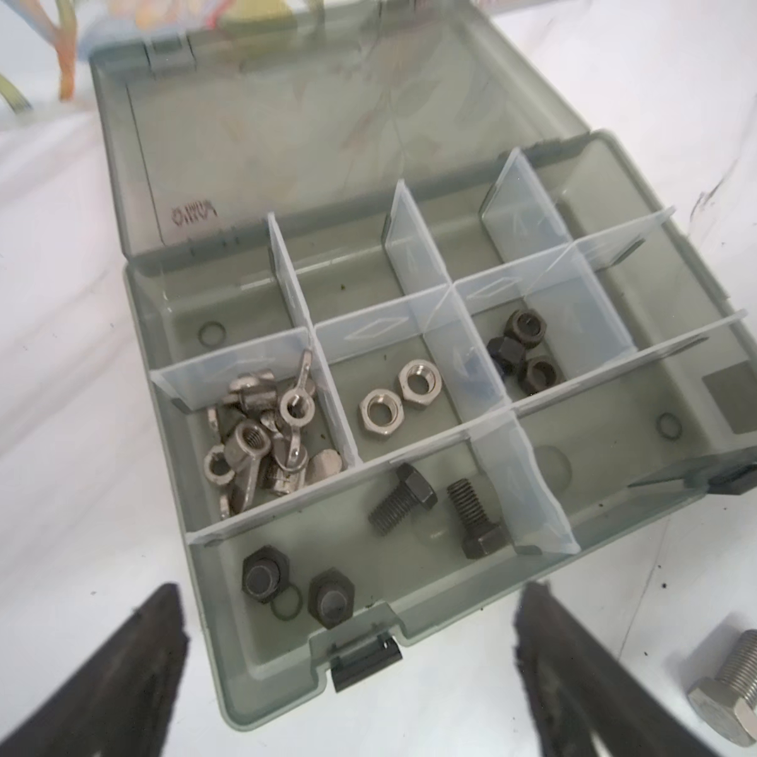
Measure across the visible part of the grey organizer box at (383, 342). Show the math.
Physical size ≈ 30.0 cm
Edge pixels: (152, 393), (708, 271)
Size in pixels = √((708 − 152)² + (393 − 271)²) = 569 px
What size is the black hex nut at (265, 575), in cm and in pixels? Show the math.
Physical size ≈ 2.2 cm
Edge pixels: (248, 556), (281, 592)
Size in pixels = √((281 − 248)² + (592 − 556)²) = 49 px
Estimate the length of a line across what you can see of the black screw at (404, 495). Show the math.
Physical size ≈ 3.5 cm
Edge pixels: (371, 523), (425, 479)
Size in pixels = √((425 − 371)² + (523 − 479)²) = 70 px
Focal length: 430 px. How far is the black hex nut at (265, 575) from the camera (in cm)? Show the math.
Distance from the camera = focal length × physical size ÷ size in pixels = 430 × 2.2 ÷ 49 = 19.3 cm
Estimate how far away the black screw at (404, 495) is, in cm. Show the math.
Distance from the camera = focal length × physical size ÷ size in pixels = 430 × 3.5 ÷ 70 = 21.5 cm
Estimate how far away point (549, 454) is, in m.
0.243
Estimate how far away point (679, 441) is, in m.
0.253
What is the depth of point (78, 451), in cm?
22.4
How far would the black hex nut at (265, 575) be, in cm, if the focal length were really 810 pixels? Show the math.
Distance from the camera = focal length × physical size ÷ size in pixels = 810 × 2.2 ÷ 49 = 36.4 cm
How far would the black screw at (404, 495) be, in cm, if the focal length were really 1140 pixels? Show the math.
Distance from the camera = focal length × physical size ÷ size in pixels = 1140 × 3.5 ÷ 70 = 57.0 cm
